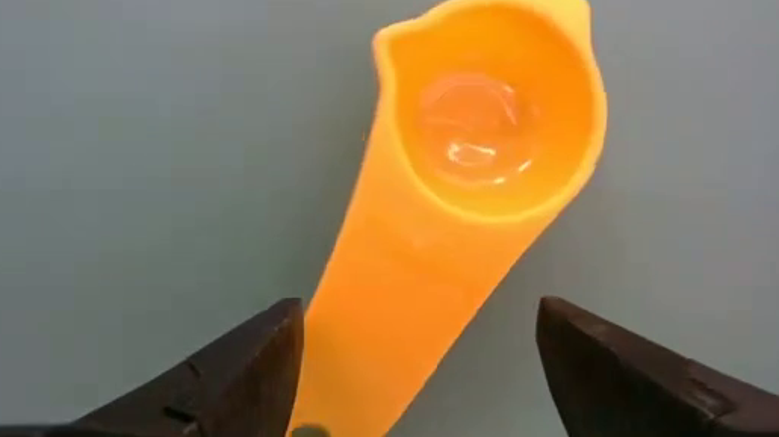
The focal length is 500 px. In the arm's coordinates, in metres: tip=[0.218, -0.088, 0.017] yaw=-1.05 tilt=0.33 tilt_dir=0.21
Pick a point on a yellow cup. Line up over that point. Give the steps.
Yellow cup: pixel (457, 198)
Spot straight below the gripper: (430, 325)
Offset right in the image ≈ 0.003 m
Offset up in the image ≈ 0.028 m
Image right, in the arm's axes = (cos(yaw), sin(yaw)) = (cos(-1.05), sin(-1.05)) = (0.498, -0.867)
Image up, in the arm's axes = (-sin(yaw), cos(yaw)) = (0.867, 0.498)
Move = offset right · image right + offset up · image up = 0.003 · (0.498, -0.867) + 0.028 · (0.867, 0.498) = (0.026, 0.011) m
Goal = tip + move = (0.218, -0.088) + (0.026, 0.011) = (0.244, -0.077) m
Length of the move = √(0.026² + 0.011²) = 0.028 m
Lined up to begin with (within 0.02 m)? 0.028 ≥ 0.02, so no
